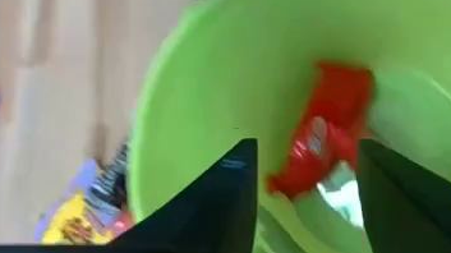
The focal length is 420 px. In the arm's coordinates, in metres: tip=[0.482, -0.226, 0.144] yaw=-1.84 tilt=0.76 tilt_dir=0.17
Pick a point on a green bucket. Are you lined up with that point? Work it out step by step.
Green bucket: at (210, 74)
Where the gripper would land if lowered vertically: (389, 196)
Error right in the image ≈ -0.062 m
Error up in the image ≈ 0.046 m
Image right, in the arm's axes = (cos(yaw), sin(yaw)) = (cos(-1.84), sin(-1.84)) = (-0.266, -0.964)
Image up, in the arm's axes = (-sin(yaw), cos(yaw)) = (0.964, -0.266)
Move = error right × image right + error up × image up = -0.062 × (-0.266, -0.964) + 0.046 × (0.964, -0.266) = (0.061, 0.048) m
Goal = tip + move = (0.482, -0.226) + (0.061, 0.048) = (0.543, -0.178) m
Distance to move = √(0.061² + 0.048²) = 0.078 m
Lined up (within 0.02 m)? 0.078 ≥ 0.02, so no
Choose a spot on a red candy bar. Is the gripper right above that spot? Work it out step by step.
Red candy bar: at (321, 142)
Where the gripper would land if lowered vertically: (389, 196)
Error right in the image ≈ -0.031 m
Error up in the image ≈ 0.028 m
Image right, in the arm's axes = (cos(yaw), sin(yaw)) = (cos(-1.84), sin(-1.84)) = (-0.266, -0.964)
Image up, in the arm's axes = (-sin(yaw), cos(yaw)) = (0.964, -0.266)
Move = error right × image right + error up × image up = -0.031 × (-0.266, -0.964) + 0.028 × (0.964, -0.266) = (0.035, 0.022) m
Goal = tip + move = (0.482, -0.226) + (0.035, 0.022) = (0.517, -0.204) m
Distance to move = √(0.035² + 0.022²) = 0.041 m
Lined up (within 0.02 m)? 0.041 ≥ 0.02, so no
